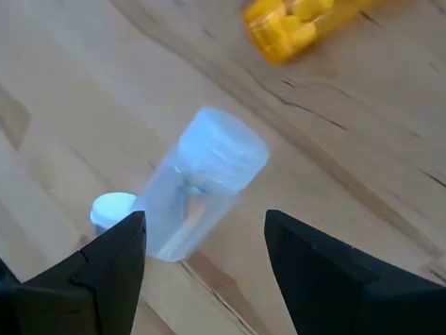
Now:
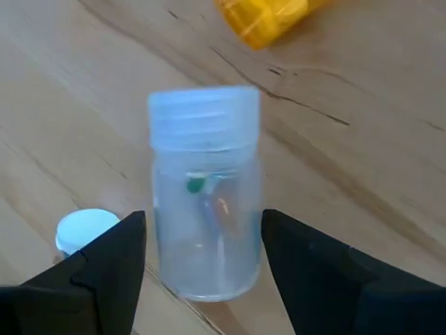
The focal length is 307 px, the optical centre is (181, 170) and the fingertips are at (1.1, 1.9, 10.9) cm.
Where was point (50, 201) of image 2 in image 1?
[82, 184]
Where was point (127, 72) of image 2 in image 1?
[164, 77]
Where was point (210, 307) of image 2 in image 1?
[219, 282]
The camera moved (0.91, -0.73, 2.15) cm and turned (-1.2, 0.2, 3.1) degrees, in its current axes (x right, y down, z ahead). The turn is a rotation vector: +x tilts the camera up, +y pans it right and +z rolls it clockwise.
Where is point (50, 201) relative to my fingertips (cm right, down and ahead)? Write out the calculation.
Same point in image 1: (82, 184)
Lens distortion: small
Without the rotation = (82, 184) rotated by (1.2, -0.2, -3.1) degrees = (82, 183)
Shift in x = 82 − 50 = 32 px
Pixels from centre = 82 − 181 = -99 px
Depth = (focal length × move right − pixels from centre × move ahead) ÷ shift = (307 × 0.91 − (-99) × 2.15) ÷ 32 = (279.37 − (-212.85)) ÷ 32 = 492.22 ÷ 32 = 15.4 cm
Right of the camera = (x − centre x) × depth ÷ focal length = (50 − 181) × 15.4 ÷ 307 = -6.6 cm
Down from the camera = (y − centre y) × depth ÷ focal length = (201 − 170) × 15.4 ÷ 307 = 1.6 cm
From the fingertips = (right, down, depth) − fingertips = (-6.6, 1.6, 15.4) − (1.1, 1.9, 10.9) = (-7.7, -0.3, 4.5) cm
If I closed now, would that point be between the fingertips? no
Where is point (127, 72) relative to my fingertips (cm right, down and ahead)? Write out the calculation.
Same point in image 1: (164, 77)
Lens distortion: small
Without the rotation = (164, 77) rotated by (1.2, -0.2, -3.1) degrees = (158, 71)
Shift in x = 158 − 127 = 31 px
Pixels from centre = 158 − 181 = -23 px
Depth = (focal length × move right − pixels from centre × move ahead) ÷ shift = (307 × 0.91 − (-23) × 2.15) ÷ 31 = (279.37 − (-49.45)) ÷ 31 = 328.82 ÷ 31 = 10.6 cm
Right of the camera = (x − centre x) × depth ÷ focal length = (127 − 181) × 10.6 ÷ 307 = -1.9 cm
Down from the camera = (y − centre y) × depth ÷ focal length = (72 − 170) × 10.6 ÷ 307 = -3.4 cm
From the fingertips = (right, down, depth) − fingertips = (-1.9, -3.4, 10.6) − (1.1, 1.9, 10.9) = (-3.0, -5.3, -0.3) cm
If I closed now, would that point be between the fingertips? no
